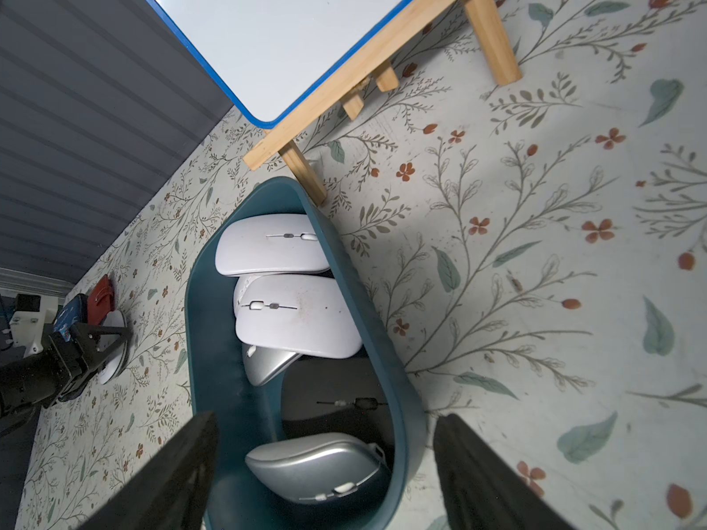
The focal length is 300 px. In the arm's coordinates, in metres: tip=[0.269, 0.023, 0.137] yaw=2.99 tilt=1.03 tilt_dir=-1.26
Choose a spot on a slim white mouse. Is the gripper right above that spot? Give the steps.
Slim white mouse: at (266, 244)
Going straight down, the gripper lands at: (407, 420)
Error right in the picture: about -0.120 m
Error up in the picture: about 0.124 m
Picture right, in the arm's axes = (cos(yaw), sin(yaw)) = (cos(2.99), sin(2.99)) = (-0.989, 0.151)
Picture up, in the arm's axes = (-sin(yaw), cos(yaw)) = (-0.151, -0.989)
Move = error right * picture right + error up * picture up = -0.120 * (-0.989, 0.151) + 0.124 * (-0.151, -0.989) = (0.100, -0.141) m
New position = tip + move = (0.269, 0.023) + (0.100, -0.141) = (0.369, -0.118) m
Length of the move = sqrt(0.100^2 + (-0.141)^2) = 0.173 m
Lined up (within 0.02 m)? 0.173 >= 0.02, so no
